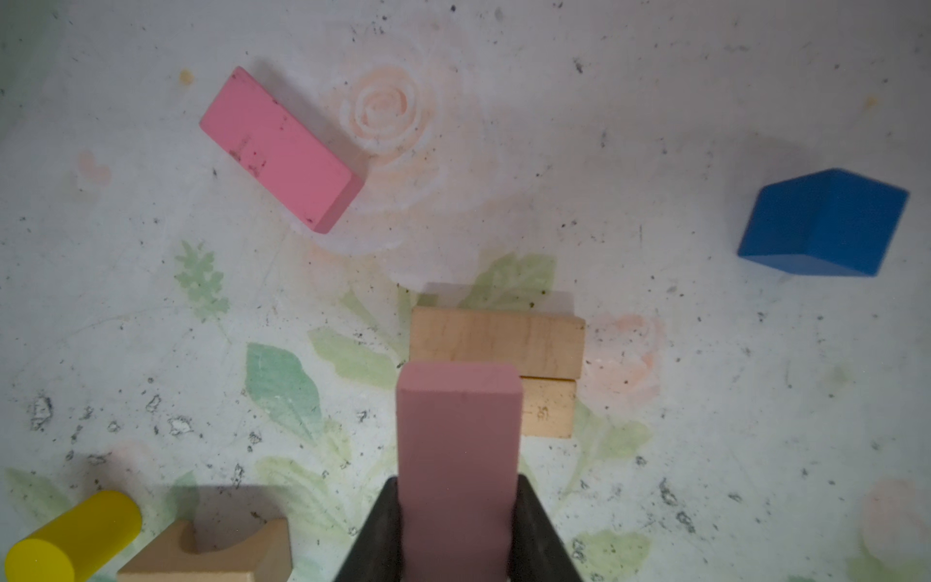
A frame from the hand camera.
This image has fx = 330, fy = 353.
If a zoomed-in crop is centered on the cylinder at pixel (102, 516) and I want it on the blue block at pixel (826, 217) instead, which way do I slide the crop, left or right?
Right.

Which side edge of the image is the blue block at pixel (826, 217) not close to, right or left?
Left.

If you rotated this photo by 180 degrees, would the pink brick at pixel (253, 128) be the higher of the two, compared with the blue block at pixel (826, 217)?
No.

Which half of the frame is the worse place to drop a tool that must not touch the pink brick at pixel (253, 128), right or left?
Left.

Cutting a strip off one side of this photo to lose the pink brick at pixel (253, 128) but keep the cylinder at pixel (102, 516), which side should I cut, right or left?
Right.

